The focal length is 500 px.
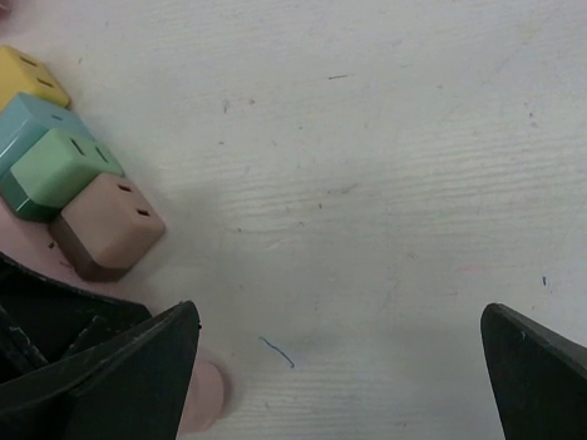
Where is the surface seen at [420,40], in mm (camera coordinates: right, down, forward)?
(62, -87, 241)

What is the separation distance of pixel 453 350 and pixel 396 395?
35 millimetres

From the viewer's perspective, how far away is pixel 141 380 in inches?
4.36

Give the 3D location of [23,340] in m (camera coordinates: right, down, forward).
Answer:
(-0.093, 0.042, 0.177)

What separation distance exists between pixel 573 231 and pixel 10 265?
0.230 metres

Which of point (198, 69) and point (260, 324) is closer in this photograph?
point (260, 324)

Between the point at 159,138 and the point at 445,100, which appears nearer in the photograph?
the point at 445,100

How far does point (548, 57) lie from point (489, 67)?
2.6 cm

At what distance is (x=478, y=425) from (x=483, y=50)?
0.579 feet

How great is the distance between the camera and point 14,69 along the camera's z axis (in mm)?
290

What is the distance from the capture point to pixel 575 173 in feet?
0.694

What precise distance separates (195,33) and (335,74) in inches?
3.39

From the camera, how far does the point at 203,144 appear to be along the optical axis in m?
0.278

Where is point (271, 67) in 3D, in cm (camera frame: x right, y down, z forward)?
(-1.1, -8.0, 26.8)

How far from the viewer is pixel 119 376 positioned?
10.1 centimetres

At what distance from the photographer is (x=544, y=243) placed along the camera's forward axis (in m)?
0.213

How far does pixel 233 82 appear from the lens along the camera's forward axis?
0.275 metres

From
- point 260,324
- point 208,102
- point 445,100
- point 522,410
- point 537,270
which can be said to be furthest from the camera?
point 208,102

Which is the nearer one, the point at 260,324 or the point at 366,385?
the point at 366,385

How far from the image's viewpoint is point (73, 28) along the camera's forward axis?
315 millimetres

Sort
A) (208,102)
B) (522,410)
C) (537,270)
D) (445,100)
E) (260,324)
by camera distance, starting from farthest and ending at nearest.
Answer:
(208,102)
(260,324)
(445,100)
(537,270)
(522,410)

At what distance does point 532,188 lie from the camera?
21.7cm

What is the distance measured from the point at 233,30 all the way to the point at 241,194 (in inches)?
3.51
